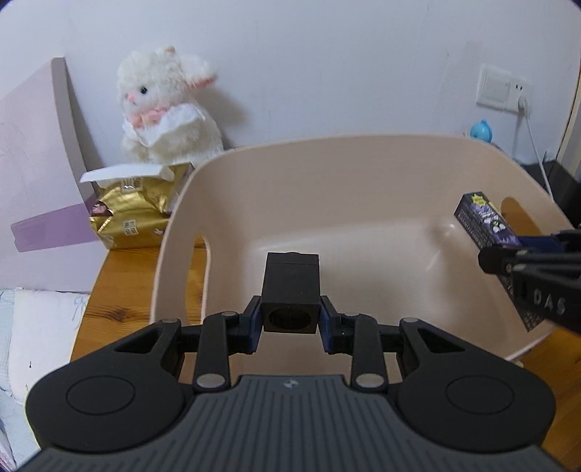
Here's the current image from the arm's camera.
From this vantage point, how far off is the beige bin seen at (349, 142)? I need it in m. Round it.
Around 0.23 meters.
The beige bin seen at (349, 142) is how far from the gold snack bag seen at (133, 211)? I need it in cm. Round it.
Somewhere around 26 centimeters.
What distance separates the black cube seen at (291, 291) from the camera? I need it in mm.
Estimated at 140 millimeters.
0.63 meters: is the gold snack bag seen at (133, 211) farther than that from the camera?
no
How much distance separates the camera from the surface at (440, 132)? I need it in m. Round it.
Maybe 0.46 meters.
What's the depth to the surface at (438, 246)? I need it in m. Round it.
It's about 0.28 meters away.
